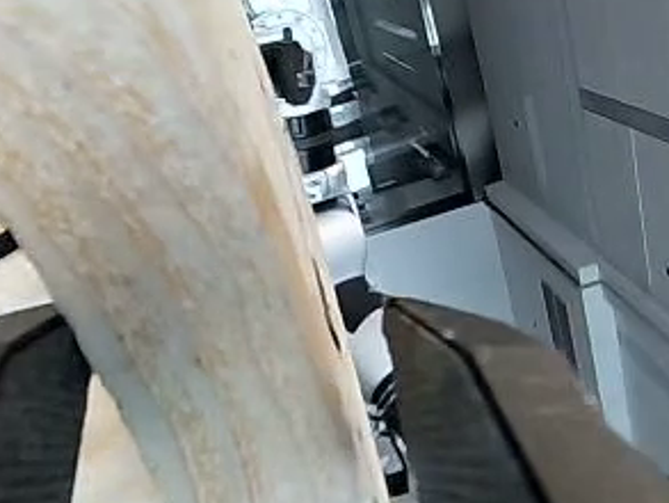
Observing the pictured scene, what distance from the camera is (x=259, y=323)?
0.09 meters

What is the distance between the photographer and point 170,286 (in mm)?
80

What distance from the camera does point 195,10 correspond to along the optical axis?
2.76 inches

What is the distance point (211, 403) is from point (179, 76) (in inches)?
1.63

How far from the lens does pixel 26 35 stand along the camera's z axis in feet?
0.22

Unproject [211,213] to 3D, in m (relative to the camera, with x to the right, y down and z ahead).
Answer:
(-0.014, -0.004, 0.078)

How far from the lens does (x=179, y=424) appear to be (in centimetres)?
8.7

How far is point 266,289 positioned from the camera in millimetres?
86

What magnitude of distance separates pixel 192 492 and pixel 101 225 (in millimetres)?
42

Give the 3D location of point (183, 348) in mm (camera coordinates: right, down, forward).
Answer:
(-19, 12, 83)

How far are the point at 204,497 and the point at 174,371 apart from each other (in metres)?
0.02

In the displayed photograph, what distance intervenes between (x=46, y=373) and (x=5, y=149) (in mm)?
26

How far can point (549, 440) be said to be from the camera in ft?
0.21

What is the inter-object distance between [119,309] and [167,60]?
0.095ft

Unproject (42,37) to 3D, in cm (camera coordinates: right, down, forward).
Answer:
(-3.0, -2.2, 6.7)

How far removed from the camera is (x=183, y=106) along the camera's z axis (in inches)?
2.85

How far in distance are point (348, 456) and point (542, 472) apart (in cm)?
4.2

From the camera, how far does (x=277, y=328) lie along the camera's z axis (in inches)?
3.46
